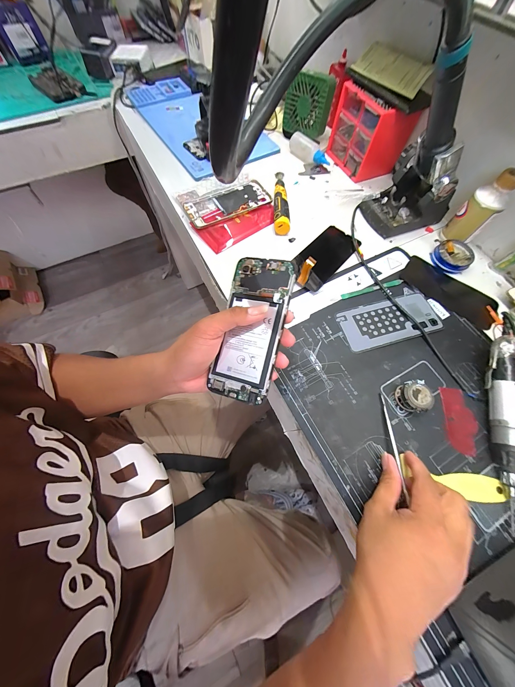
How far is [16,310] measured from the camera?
106.7cm

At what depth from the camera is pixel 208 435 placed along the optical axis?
19.63 inches

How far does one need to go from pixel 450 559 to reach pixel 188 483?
393 mm

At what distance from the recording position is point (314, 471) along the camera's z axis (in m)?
0.347

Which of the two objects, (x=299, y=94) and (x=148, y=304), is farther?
(x=148, y=304)

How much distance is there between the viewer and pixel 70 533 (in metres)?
0.208

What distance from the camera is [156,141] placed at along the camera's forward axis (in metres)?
0.552

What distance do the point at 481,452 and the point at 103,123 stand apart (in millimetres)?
965

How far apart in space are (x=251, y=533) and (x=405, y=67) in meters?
0.857

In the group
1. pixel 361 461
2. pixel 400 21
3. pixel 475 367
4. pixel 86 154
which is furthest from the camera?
pixel 86 154

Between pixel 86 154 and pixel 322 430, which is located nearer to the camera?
pixel 322 430

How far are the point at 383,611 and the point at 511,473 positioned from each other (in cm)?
22.0

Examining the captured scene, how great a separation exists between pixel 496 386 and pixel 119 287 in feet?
4.864

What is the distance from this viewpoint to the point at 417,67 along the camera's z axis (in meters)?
0.384

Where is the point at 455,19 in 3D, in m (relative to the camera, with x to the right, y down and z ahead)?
(0.194, -0.318, 0.230)

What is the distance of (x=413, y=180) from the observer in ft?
1.489

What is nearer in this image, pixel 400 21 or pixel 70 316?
pixel 400 21

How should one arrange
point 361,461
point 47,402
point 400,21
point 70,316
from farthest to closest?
point 70,316 > point 400,21 > point 361,461 > point 47,402

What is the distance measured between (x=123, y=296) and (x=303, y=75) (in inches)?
46.09

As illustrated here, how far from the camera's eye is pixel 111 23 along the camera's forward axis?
57.3 centimetres

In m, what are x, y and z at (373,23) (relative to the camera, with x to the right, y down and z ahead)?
(0.219, -0.602, 0.441)

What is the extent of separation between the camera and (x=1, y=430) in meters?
0.188

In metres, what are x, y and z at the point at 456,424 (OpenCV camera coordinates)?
(0.268, 0.109, 0.315)
